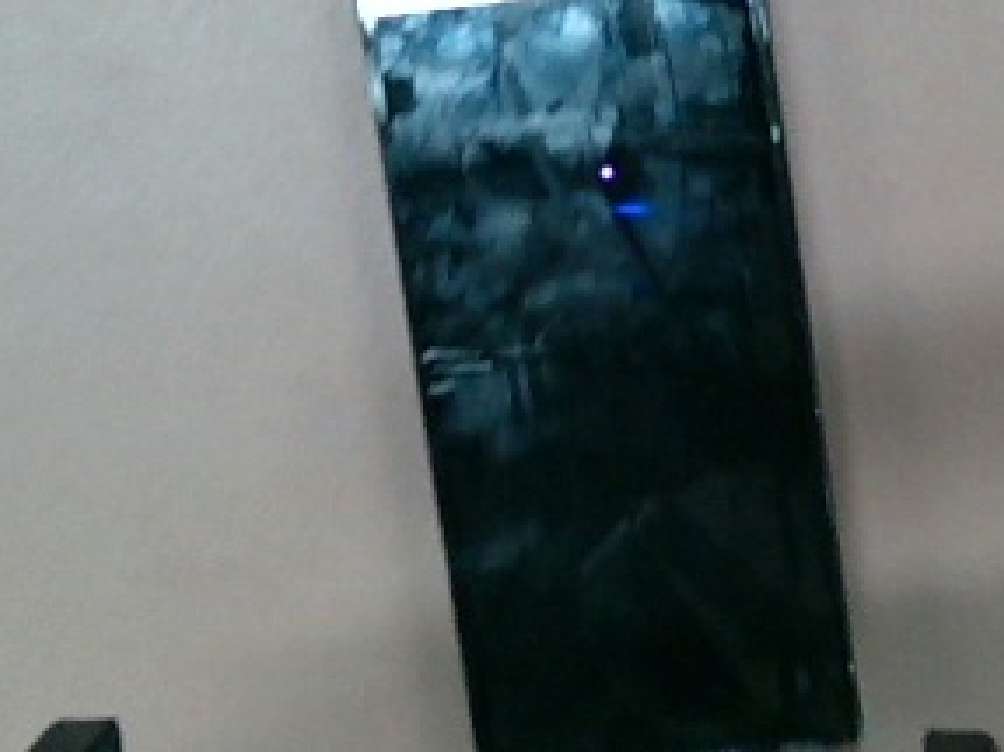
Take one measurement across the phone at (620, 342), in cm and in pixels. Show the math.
Actual span ~ 7.1 cm
Edge pixels: (417, 371), (805, 317)
Span in pixels = sqrt((805 - 417)**2 + (371 - 317)**2) = 392 px
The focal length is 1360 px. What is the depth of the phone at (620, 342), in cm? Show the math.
Depth = focal length * actual span / span in pixels = 1360 * 7.1 / 392 = 24.6 cm
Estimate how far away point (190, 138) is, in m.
0.251
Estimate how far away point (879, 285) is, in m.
0.253
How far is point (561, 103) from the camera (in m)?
0.241
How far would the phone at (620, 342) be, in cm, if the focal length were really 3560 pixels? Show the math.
Depth = focal length * actual span / span in pixels = 3560 * 7.1 / 392 = 64.5 cm
